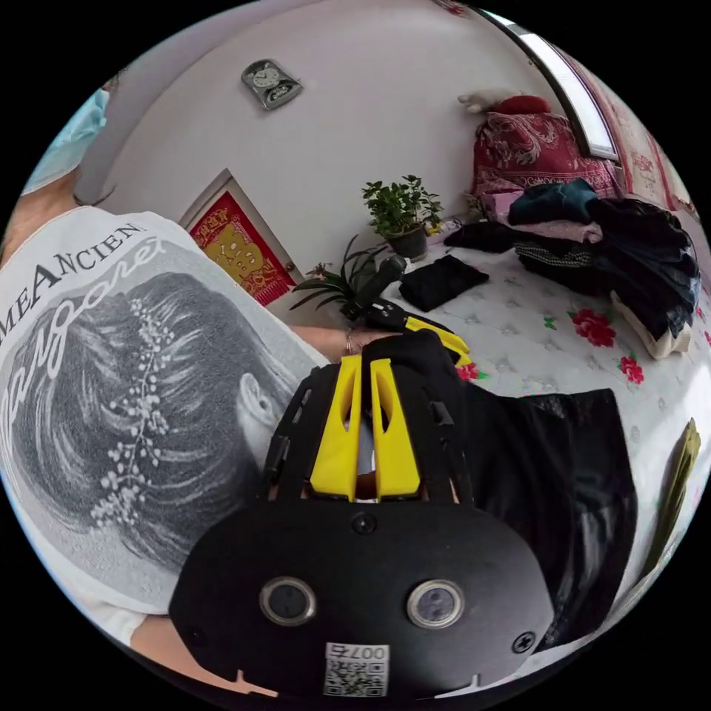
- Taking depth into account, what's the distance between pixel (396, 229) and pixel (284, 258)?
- 114.4 centimeters
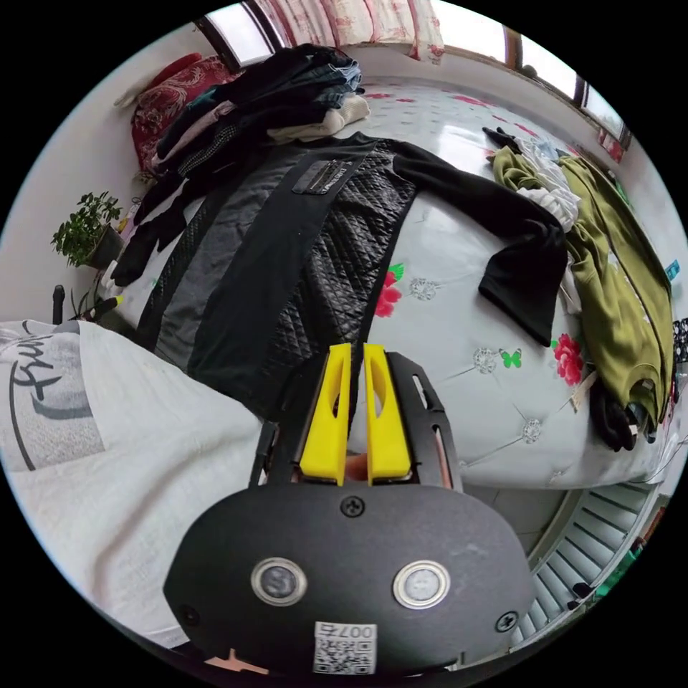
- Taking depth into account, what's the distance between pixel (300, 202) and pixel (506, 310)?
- 46.5 centimeters
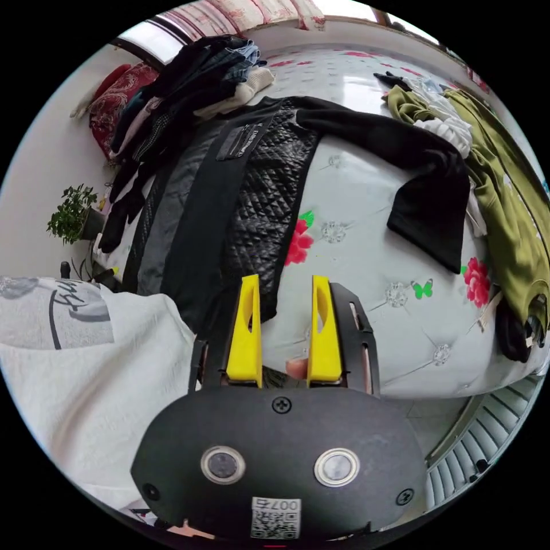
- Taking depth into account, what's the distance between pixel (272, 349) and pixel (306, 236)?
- 20.5 centimeters
